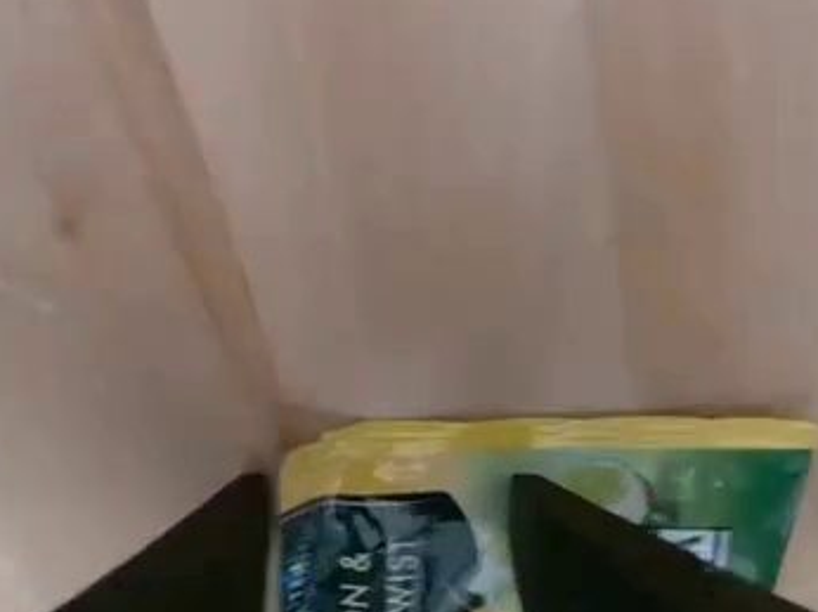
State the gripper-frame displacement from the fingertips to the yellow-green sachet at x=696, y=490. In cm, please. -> Right by 4.0 cm; up by 0.7 cm; back by 0.6 cm
